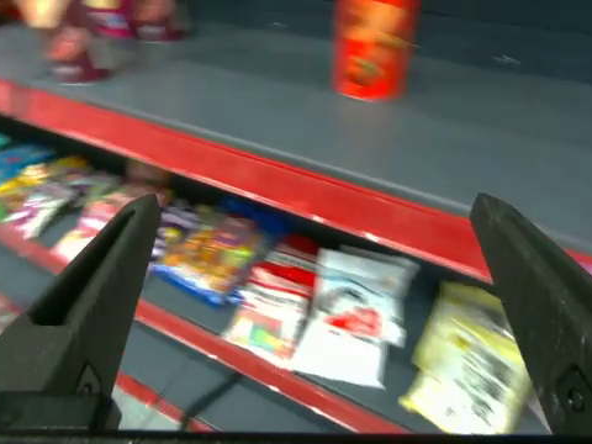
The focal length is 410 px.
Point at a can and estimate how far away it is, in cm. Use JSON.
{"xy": [375, 22], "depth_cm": 37.2}
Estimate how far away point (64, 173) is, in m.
1.017
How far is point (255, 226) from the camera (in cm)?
82.4
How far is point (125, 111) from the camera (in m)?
0.407
